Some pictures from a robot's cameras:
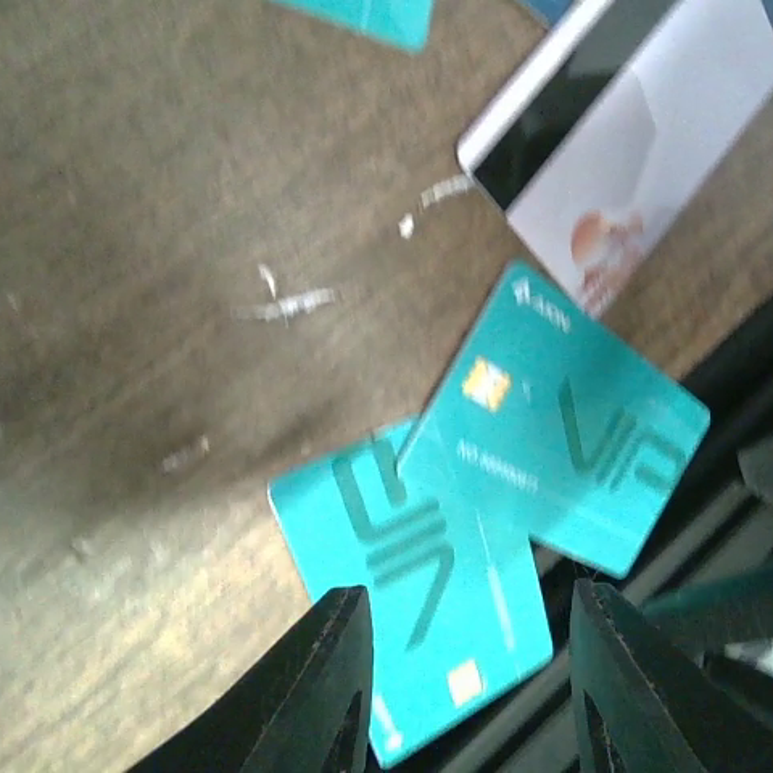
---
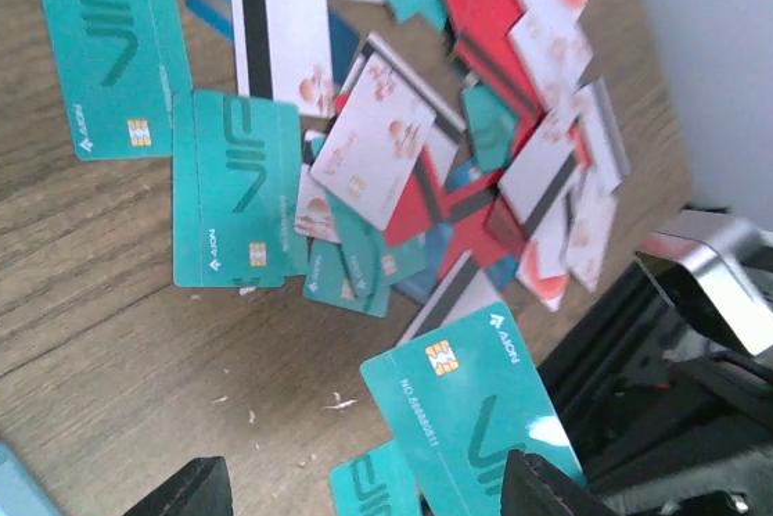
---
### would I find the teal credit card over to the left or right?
left

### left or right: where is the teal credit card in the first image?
right

